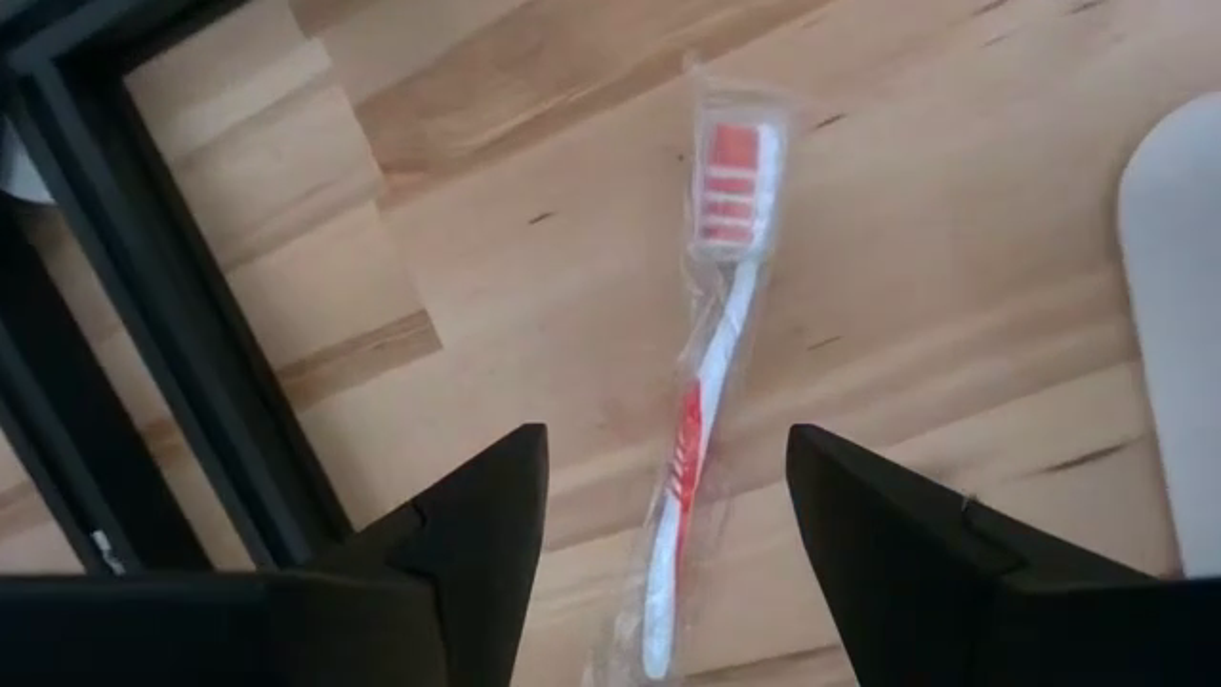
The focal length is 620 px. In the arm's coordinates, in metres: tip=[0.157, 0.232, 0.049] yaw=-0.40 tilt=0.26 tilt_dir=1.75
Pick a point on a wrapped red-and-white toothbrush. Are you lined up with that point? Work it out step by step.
Wrapped red-and-white toothbrush: at (703, 382)
Spot straight below the gripper: (687, 388)
Offset right in the image ≈ 0.005 m
Offset up in the image ≈ 0.002 m
Image right, in the arm's axes = (cos(yaw), sin(yaw)) = (cos(-0.40), sin(-0.40)) = (0.921, -0.389)
Image up, in the arm's axes = (-sin(yaw), cos(yaw)) = (0.389, 0.921)
Move = offset right × image right + offset up × image up = 0.005 × (0.921, -0.389) + 0.002 × (0.389, 0.921) = (0.005, 0.000) m
Goal = tip + move = (0.157, 0.232) + (0.005, 0.000) = (0.162, 0.232) m
Distance to move = √(0.005² + 0.000²) = 0.005 m
Lined up (within 0.02 m)? 0.005 < 0.02, so yes
